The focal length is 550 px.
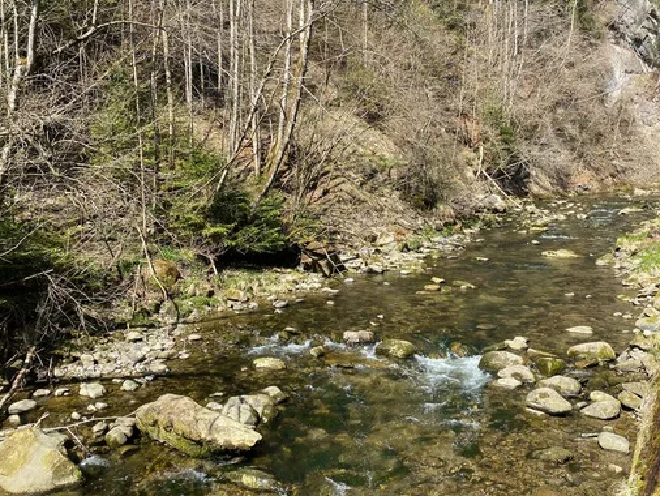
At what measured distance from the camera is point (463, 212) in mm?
18555

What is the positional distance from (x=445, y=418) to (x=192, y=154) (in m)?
7.60

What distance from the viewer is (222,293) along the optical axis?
10366 mm

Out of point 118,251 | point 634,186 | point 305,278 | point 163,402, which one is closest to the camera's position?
point 163,402

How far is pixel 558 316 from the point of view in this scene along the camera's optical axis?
935cm

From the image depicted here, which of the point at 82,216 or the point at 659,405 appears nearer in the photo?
the point at 659,405

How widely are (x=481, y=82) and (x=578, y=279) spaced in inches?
600

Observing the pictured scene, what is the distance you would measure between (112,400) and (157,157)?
610 cm

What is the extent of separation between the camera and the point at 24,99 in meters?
5.52

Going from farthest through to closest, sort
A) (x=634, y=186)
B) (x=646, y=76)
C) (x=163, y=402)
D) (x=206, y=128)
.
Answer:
1. (x=646, y=76)
2. (x=634, y=186)
3. (x=206, y=128)
4. (x=163, y=402)

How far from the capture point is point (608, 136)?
106ft

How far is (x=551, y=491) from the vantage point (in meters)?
4.79

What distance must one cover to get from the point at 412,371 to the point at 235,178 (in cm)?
627

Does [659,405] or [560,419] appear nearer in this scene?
[659,405]

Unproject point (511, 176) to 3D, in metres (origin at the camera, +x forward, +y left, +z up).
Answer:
(24.82, -8.22, 3.22)

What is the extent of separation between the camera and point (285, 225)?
40.6ft

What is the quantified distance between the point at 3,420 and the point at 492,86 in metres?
23.4

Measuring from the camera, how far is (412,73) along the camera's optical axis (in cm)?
1997

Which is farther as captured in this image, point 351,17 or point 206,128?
point 351,17

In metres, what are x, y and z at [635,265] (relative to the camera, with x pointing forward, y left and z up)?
(12.03, -6.66, -0.38)

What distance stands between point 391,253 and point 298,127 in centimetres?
456

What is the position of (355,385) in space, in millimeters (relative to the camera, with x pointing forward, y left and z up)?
(7003, -322, -1744)

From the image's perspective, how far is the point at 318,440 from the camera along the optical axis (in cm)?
578
